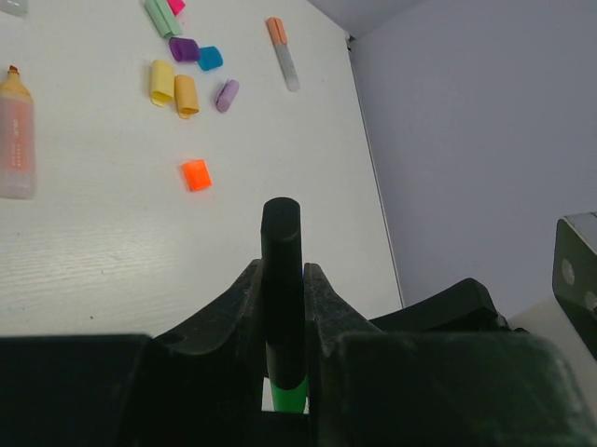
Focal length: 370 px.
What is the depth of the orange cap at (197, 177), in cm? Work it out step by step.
True span ≈ 3.1 cm
Opposite edges: (192, 161), (201, 188)
Span in the image = √((201 - 192)² + (188 - 161)²) = 28 px
Depth = focal length × true span / span in the image = 370 × 3.1 / 28 = 41.0 cm
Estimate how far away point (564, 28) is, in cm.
63.5
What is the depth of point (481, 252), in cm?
72.7
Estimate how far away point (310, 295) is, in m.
0.10
